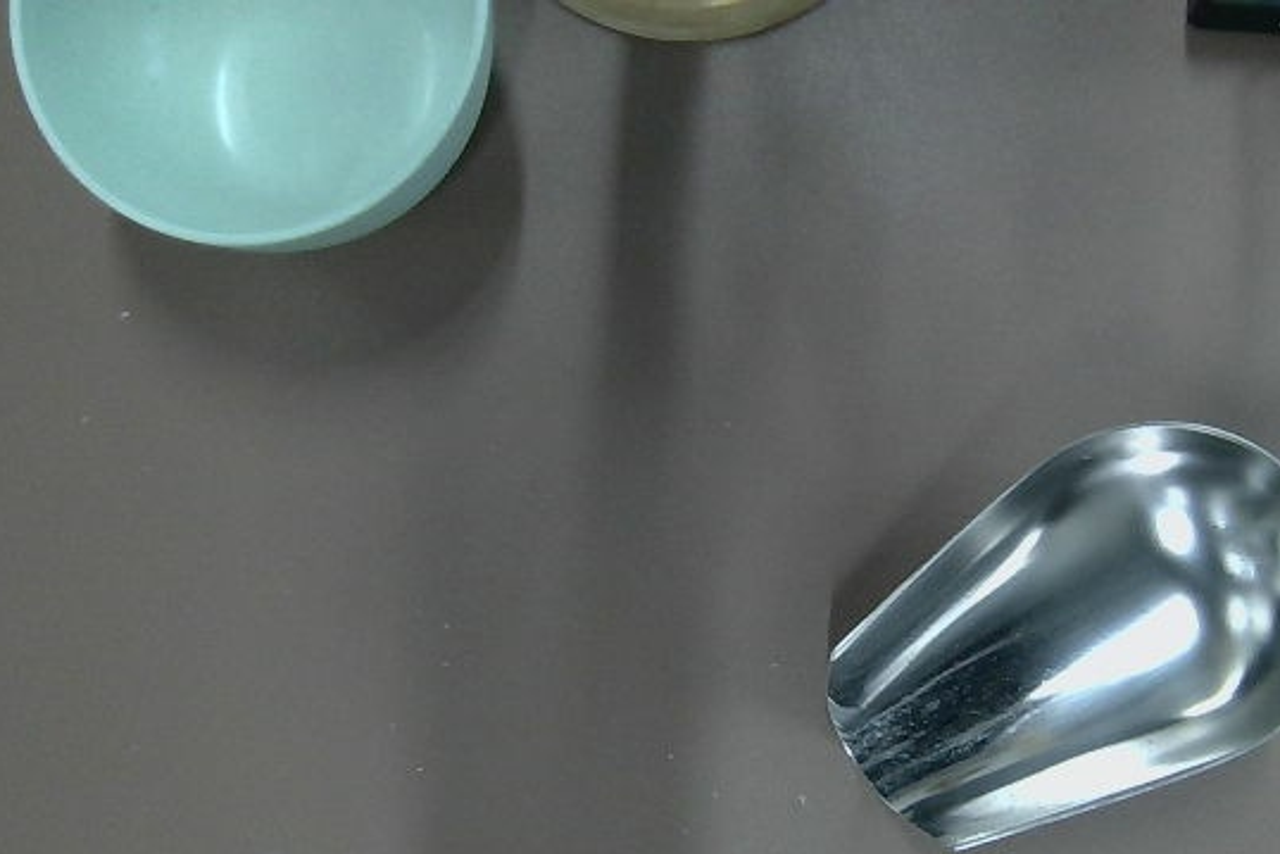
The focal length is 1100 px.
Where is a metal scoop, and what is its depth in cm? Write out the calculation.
Pixel: (1133, 619)
Edge pixels: (1132, 427), (1249, 748)
Apparent size = sqrt((1249 - 1132)^2 + (748 - 427)^2) = 342 px
Physical size ≈ 9.4 cm
Distance = focal length * physical size / apparent size = 1100 * 9.4 / 342 = 30.2 cm
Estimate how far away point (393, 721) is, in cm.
34.9
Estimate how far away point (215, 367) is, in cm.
35.5
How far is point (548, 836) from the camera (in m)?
0.35
